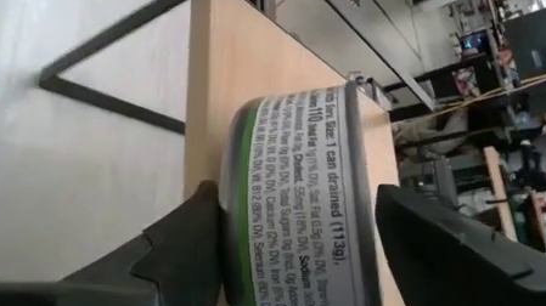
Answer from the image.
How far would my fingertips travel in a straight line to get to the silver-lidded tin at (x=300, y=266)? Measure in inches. 1.0
